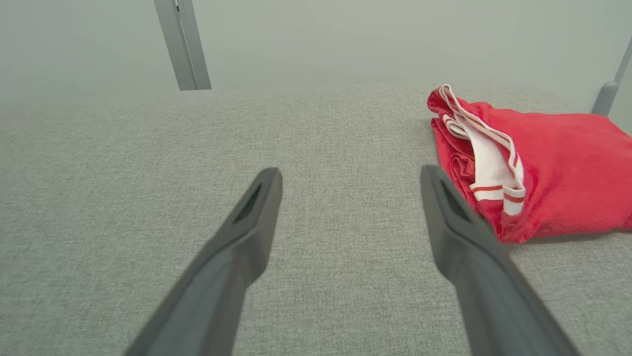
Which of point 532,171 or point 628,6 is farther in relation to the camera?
point 628,6

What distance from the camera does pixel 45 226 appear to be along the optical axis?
265mm

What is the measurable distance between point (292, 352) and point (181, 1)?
28.06 inches

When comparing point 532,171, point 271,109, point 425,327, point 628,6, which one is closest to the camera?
point 425,327

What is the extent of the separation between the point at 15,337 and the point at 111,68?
71.7 centimetres

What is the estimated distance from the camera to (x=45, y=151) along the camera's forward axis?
347mm

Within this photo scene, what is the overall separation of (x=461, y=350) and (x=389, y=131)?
0.705 feet

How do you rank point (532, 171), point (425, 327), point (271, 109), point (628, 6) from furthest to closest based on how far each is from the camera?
point (628, 6) > point (271, 109) > point (532, 171) > point (425, 327)

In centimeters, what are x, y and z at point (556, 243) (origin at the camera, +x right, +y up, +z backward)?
(16.8, -4.7, -23.6)

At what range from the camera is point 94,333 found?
0.670 ft

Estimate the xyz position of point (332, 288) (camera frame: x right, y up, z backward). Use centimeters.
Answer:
(1.1, -6.8, -21.8)

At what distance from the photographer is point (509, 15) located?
2.249 ft

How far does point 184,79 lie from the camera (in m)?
0.79

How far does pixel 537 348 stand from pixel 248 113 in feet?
1.22

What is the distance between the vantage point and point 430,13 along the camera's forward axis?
2.253 ft

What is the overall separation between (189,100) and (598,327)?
0.45 meters

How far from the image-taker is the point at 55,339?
203 millimetres

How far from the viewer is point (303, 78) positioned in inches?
30.73

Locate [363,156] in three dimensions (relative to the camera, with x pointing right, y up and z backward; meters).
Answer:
(0.044, 0.019, -0.318)

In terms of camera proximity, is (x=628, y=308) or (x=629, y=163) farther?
(x=629, y=163)

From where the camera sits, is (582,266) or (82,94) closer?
(582,266)

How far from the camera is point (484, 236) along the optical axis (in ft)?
0.26

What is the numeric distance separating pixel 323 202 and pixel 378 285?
0.257 feet
